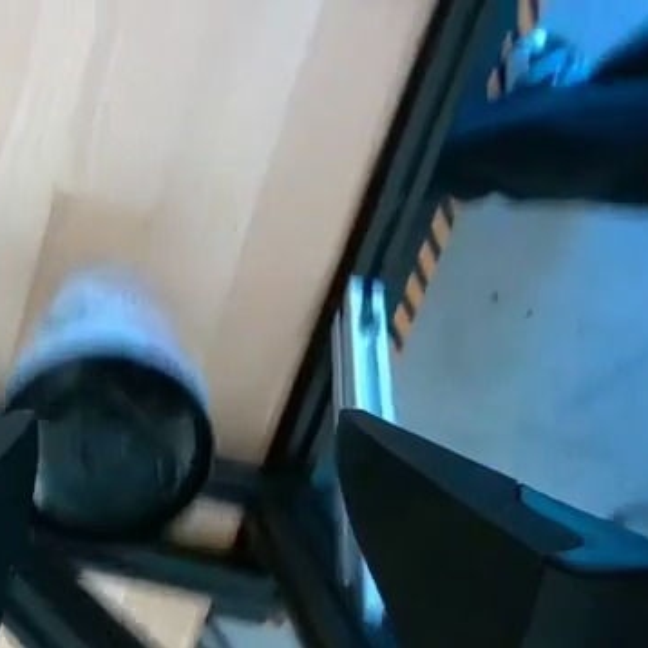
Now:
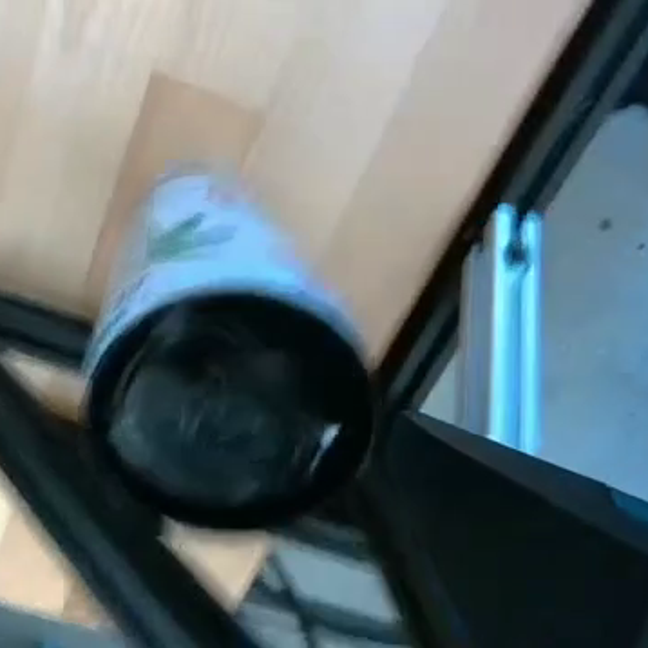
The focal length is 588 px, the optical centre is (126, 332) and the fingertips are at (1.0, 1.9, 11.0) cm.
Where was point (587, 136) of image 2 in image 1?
[411, 221]
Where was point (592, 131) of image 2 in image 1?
[421, 217]
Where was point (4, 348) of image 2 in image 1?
out of view
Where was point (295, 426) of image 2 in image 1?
[159, 452]
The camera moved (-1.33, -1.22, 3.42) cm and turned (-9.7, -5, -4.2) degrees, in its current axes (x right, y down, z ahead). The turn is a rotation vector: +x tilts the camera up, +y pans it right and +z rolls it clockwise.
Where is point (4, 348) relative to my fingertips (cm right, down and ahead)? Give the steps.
Same point in image 1: out of view, so can't triangulate
Estimated depth ≈ 26.4 cm
Right of the camera = (x − centre x) × depth / focal length = (4 − 126) × 26.4 / 588 = -5.5 cm
Down from the camera = (y − centre y) × depth / focal length = (348 − 332) × 26.4 / 588 = 0.7 cm
Offset = (right, down, depth) − fingertips = (-5.5, 0.7, 26.4) − (1.0, 1.9, 11.0) = (-6.5, -1.2, 15.4) cm
Between the fingers? no
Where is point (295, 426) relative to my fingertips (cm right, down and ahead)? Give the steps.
Same point in image 1: (159, 452)
Lens distortion: small
With the camera's turn undone = (159, 452) rotated by (9.7, 5, 4.2) degrees = (205, 355)
Parallax in x = 205 − 295 = -90 px
Pixels from centre = 205 − 126 = 79 px
Depth = (focal length × move right − pixels from centre × move ahead) / parallax = (588 × (-1.33) − 79 × 3.42) / (-90) = (-782.04 − 270.18) / (-90) = -1052.22 / (-90) = 11.7 cm
Right of the camera = (x − centre x) × depth / focal length = (295 − 126) × 11.7 / 588 = 3.4 cm
Down from the camera = (y − centre y) × depth / focal length = (426 − 332) × 11.7 / 588 = 1.9 cm
Offset = (right, down, depth) − fingertips = (3.4, 1.9, 11.7) − (1.0, 1.9, 11.0) = (2.4, 0.0, 0.7) cm
Between the fingers? maybe
